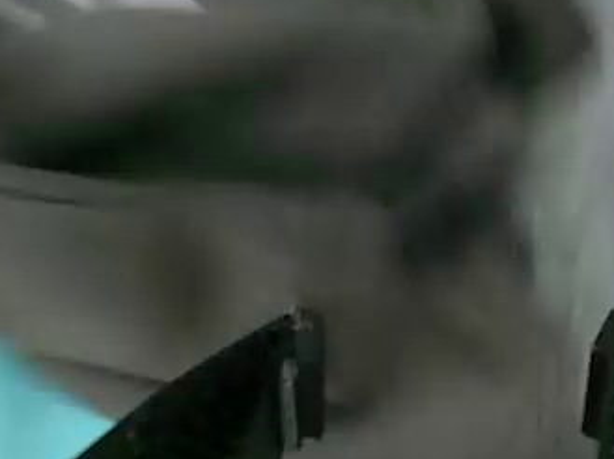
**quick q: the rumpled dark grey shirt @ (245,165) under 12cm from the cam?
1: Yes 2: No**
2

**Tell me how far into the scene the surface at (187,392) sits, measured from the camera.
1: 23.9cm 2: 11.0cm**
2

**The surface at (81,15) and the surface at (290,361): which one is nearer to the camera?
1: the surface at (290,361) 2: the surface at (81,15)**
1

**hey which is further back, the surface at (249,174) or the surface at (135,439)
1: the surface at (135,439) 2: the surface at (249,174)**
2

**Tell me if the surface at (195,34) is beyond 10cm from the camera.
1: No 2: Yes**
2

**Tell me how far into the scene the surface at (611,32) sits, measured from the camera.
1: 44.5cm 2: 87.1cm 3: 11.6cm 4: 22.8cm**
4

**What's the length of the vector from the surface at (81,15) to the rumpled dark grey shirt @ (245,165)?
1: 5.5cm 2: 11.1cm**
1

